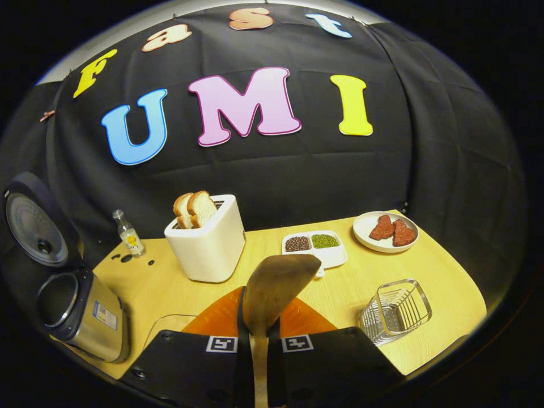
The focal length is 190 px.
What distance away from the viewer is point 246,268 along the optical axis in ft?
1.380

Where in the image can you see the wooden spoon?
(272, 289)

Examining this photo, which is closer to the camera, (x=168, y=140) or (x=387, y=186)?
(x=168, y=140)

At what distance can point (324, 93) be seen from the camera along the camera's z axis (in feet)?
1.797

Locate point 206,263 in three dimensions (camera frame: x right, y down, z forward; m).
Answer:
(-0.137, 0.142, 0.347)

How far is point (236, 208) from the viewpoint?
478 mm

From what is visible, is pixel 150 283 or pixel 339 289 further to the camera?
pixel 150 283

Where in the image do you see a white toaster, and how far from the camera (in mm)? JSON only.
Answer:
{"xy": [208, 243], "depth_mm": 331}

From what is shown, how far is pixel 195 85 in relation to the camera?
0.452m

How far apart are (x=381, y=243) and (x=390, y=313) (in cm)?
25.1

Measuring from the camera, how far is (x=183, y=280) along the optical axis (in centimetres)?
37.7

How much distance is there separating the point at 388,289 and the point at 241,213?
0.559m

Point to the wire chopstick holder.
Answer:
(396,310)

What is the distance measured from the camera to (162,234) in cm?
65.4

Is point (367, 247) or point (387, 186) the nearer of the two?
point (367, 247)

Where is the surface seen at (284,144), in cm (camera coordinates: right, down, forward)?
(4.5, -23.5, 59.8)

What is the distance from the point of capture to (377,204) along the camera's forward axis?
0.769 meters

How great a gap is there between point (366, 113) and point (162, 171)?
2.809 feet

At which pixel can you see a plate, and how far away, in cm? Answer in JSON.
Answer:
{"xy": [384, 232], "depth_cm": 44.6}

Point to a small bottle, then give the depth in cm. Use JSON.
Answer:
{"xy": [128, 234], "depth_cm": 45.5}

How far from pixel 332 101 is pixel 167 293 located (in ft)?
2.884

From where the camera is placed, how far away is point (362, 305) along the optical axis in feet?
0.854
